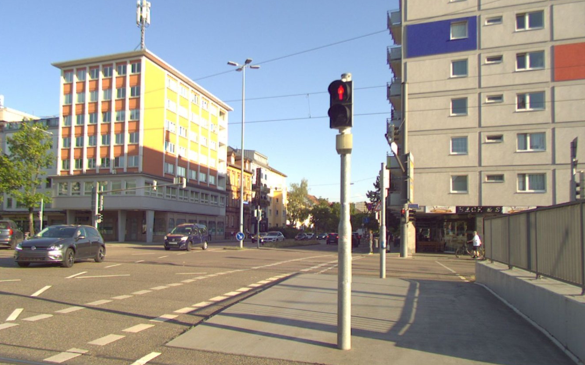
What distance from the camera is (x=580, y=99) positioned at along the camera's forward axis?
32.3 metres

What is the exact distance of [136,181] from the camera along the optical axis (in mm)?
50595

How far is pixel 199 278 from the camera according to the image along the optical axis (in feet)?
40.5

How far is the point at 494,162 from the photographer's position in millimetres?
33119

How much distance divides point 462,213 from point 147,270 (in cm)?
2539

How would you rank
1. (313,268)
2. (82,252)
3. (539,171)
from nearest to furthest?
(82,252) → (313,268) → (539,171)

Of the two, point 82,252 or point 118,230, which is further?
point 118,230

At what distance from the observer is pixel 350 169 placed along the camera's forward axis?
17.9 ft

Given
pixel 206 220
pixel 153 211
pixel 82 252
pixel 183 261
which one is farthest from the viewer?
pixel 206 220

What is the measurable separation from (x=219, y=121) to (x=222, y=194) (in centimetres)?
1326

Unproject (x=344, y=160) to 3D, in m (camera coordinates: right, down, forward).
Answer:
(0.62, -0.26, 5.46)

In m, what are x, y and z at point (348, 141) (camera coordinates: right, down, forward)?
(0.64, -0.47, 5.38)

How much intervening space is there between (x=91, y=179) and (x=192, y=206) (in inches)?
608

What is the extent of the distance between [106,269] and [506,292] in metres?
11.7

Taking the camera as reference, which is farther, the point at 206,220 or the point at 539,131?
the point at 206,220

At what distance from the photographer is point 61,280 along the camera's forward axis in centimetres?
1119

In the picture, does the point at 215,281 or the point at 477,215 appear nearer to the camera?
the point at 215,281

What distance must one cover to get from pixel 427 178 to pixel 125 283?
27285 millimetres

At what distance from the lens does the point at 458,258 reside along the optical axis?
30889 mm

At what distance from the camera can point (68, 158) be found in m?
54.2

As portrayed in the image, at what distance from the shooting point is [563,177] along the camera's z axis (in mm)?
31955

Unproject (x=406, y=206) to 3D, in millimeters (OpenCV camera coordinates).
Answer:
(7465, 1613, 30308)

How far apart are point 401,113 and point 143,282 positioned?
28.1m
